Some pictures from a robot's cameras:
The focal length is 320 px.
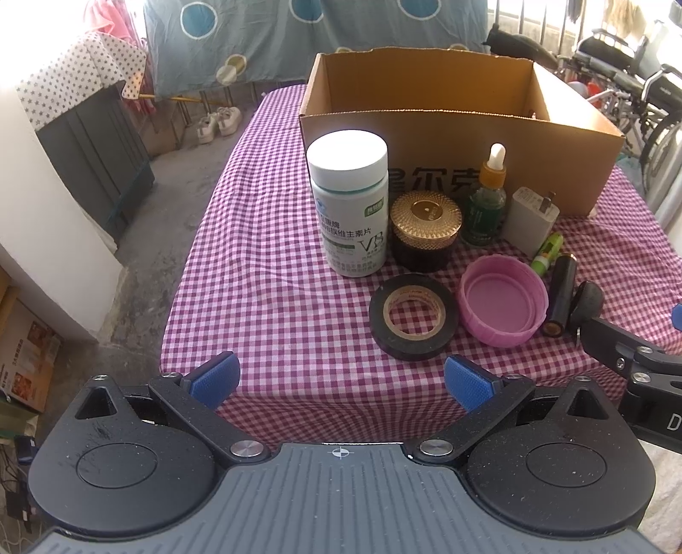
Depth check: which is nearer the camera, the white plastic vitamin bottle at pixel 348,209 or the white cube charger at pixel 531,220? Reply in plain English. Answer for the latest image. Of the white cube charger at pixel 531,220 and the white plastic vitamin bottle at pixel 348,209, the one nearer the lens is the white plastic vitamin bottle.
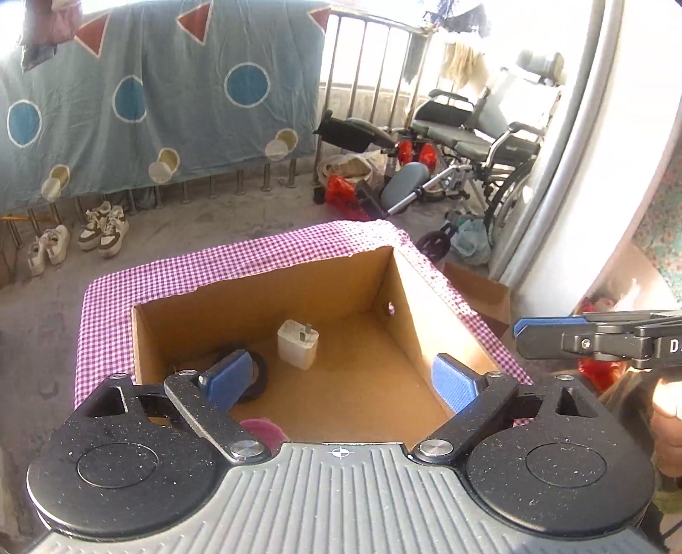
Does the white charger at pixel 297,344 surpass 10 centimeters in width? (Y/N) N
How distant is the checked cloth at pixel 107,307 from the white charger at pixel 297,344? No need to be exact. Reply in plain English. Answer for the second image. The direct distance between the white charger at pixel 297,344 and the checked cloth at pixel 107,307 works out to 29 centimeters.
